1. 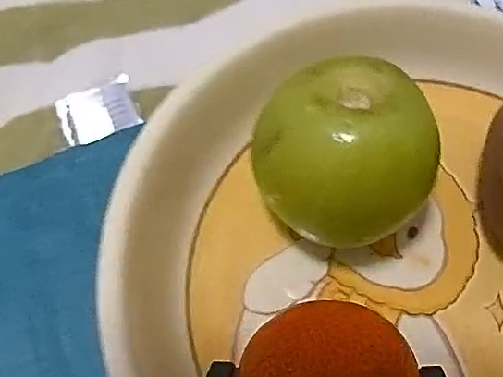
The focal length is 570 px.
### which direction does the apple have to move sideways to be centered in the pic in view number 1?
Left.

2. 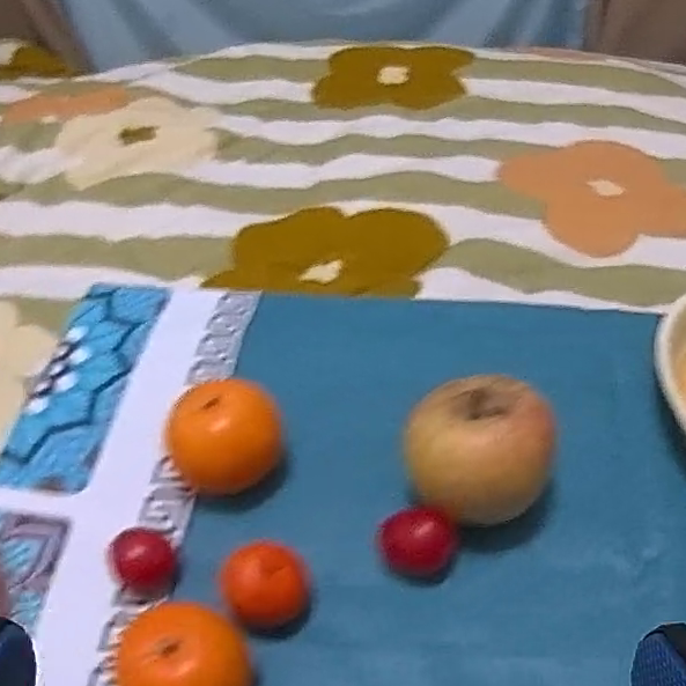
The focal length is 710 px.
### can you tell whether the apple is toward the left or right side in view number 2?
Right.

